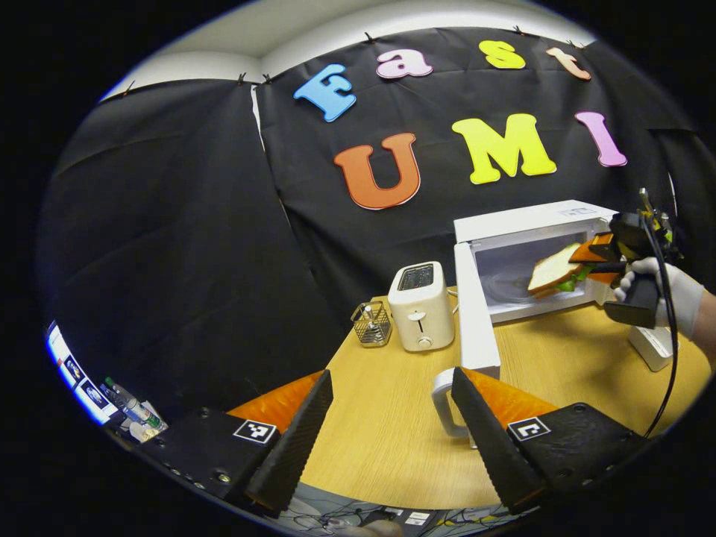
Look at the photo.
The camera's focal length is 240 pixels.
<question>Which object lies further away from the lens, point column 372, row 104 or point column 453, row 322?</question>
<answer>point column 372, row 104</answer>
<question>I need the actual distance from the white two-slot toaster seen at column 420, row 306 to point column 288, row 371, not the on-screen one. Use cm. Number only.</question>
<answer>62.5</answer>
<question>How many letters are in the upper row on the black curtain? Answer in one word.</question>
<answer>Four</answer>
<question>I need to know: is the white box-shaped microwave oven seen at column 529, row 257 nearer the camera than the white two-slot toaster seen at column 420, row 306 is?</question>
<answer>No</answer>
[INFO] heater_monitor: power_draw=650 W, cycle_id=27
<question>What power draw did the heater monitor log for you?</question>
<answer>650 W</answer>
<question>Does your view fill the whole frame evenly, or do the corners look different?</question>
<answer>The corners are dark because of the round fisheye view.</answer>
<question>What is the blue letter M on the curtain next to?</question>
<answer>The M is yellow, and it's between the U and the I.</answer>
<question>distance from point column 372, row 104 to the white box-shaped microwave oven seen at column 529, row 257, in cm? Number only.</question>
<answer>81.3</answer>
